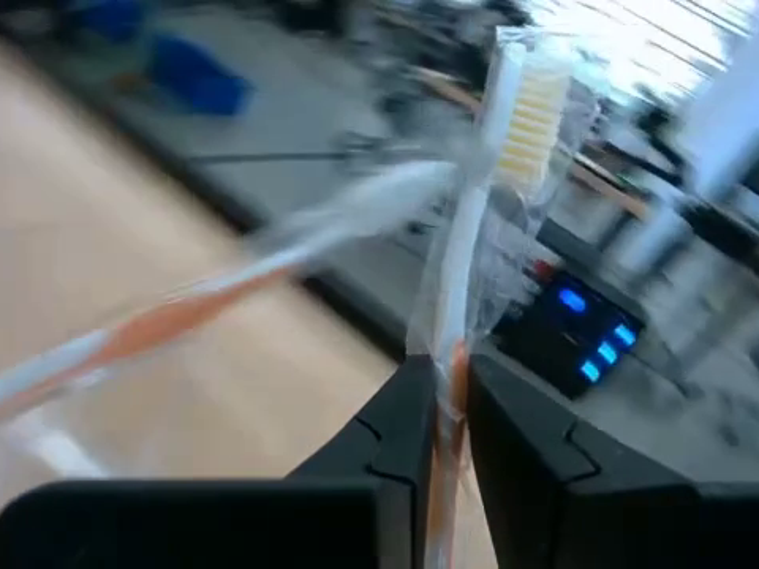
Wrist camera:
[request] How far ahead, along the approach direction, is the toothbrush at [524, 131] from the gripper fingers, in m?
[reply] 0.03 meters ahead.
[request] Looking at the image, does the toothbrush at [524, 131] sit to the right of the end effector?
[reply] Yes
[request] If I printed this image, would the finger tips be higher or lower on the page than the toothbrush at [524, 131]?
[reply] The finger tips are lower in the image.
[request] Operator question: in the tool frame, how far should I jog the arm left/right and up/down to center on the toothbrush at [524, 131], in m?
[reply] Shift 0.02 meters to the right and 0.05 meters up.
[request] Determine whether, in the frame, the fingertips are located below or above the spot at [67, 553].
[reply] In the frame, the fingertips are above the spot at [67, 553].
